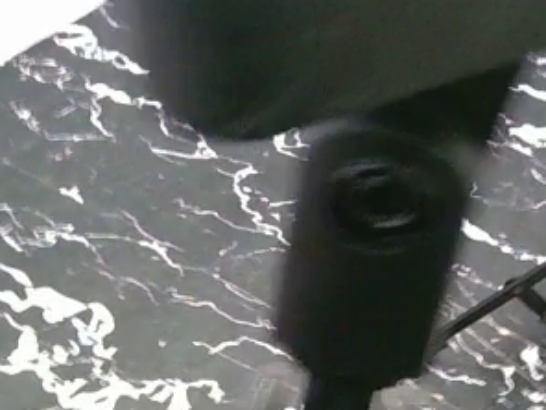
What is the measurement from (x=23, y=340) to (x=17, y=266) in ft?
0.169

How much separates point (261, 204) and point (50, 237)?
0.125 meters

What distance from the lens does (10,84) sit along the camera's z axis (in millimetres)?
528

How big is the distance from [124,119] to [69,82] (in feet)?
0.186

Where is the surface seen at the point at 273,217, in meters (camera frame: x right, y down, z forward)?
(0.001, 0.008, 0.452)

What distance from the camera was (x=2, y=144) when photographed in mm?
482

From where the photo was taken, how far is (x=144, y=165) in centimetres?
47.6

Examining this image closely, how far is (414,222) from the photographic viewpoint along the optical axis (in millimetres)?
71

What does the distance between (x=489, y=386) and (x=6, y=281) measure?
0.266 meters

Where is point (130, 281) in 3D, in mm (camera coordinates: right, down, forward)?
(-78, 43, 406)

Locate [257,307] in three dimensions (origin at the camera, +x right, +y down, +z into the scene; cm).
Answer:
(-0.8, 5.7, 39.8)

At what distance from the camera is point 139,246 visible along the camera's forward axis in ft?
1.396

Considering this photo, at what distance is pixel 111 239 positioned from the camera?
429mm

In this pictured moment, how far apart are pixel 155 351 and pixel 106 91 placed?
0.741 feet

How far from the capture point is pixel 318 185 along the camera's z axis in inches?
2.81

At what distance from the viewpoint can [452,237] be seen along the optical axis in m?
0.072

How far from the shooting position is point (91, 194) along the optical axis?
0.454 meters
